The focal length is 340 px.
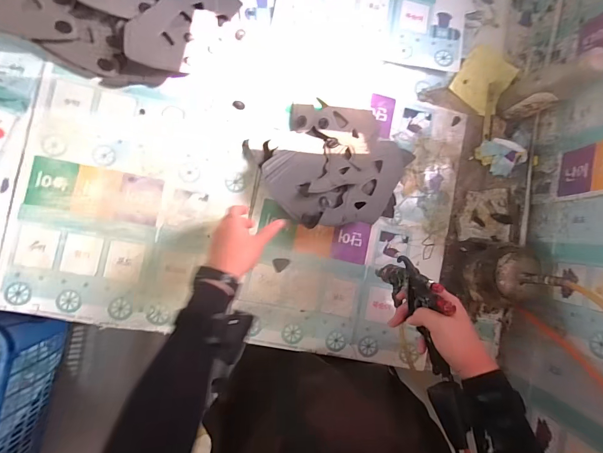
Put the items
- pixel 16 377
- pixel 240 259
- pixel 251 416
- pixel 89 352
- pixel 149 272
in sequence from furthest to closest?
1. pixel 89 352
2. pixel 16 377
3. pixel 149 272
4. pixel 251 416
5. pixel 240 259

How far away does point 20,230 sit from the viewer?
24.38 inches

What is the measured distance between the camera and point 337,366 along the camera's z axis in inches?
22.42

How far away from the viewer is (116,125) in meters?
0.646

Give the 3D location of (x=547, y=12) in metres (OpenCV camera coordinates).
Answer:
(0.560, -0.485, 0.729)

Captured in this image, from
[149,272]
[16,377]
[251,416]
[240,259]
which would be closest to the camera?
[240,259]

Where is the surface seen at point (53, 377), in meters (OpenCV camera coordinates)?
(-0.876, 0.536, 1.273)

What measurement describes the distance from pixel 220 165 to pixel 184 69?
0.595 ft

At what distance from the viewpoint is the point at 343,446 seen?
1.277 feet

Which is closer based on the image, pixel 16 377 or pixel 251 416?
pixel 251 416

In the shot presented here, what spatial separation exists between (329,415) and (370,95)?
0.577 metres

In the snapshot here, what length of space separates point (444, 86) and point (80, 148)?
0.719m

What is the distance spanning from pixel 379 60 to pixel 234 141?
341mm

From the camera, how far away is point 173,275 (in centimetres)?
63.6

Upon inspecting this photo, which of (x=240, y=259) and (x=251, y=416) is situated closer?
(x=240, y=259)

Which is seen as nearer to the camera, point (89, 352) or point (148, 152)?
point (148, 152)

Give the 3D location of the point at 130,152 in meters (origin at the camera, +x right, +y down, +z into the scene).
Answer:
(-0.310, -0.135, 0.645)

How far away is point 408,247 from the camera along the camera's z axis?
670 mm

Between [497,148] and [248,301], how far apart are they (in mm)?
577

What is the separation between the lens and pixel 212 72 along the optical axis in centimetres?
66.0

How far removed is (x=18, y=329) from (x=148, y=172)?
0.776m

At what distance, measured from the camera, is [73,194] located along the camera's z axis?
632 mm

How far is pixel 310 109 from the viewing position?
66.5 centimetres
